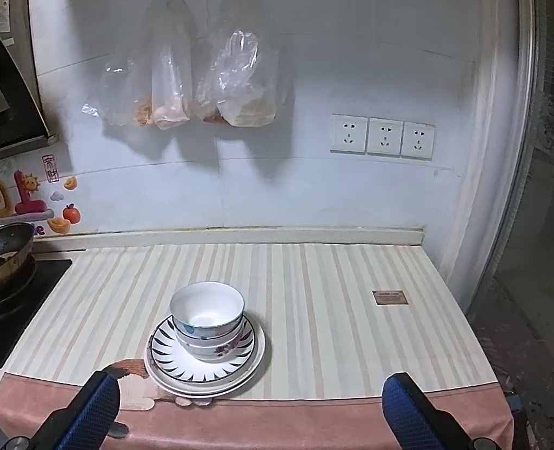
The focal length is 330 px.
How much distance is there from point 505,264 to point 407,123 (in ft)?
1.344

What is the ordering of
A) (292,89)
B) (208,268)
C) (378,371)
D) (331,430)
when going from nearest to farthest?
(331,430) < (378,371) < (292,89) < (208,268)

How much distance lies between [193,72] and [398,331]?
67.5 centimetres

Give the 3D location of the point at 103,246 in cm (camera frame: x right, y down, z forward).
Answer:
(-49.6, 4.7, 86.7)

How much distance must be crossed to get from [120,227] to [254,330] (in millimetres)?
525

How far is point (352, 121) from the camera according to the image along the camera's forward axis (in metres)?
0.749

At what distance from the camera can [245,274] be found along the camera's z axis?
765 millimetres

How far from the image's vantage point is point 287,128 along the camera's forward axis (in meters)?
0.756

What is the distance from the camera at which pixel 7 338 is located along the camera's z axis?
0.536 meters

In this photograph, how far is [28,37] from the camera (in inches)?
22.15

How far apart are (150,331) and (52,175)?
542 mm

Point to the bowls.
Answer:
(207, 317)

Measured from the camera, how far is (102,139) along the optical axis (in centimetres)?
73.7

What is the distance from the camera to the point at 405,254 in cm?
86.1

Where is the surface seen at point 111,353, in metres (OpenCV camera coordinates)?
(-0.313, 0.234, 0.540)

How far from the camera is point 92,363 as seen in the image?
51.2cm

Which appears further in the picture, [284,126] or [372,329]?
[284,126]

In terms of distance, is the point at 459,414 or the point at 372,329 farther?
the point at 372,329
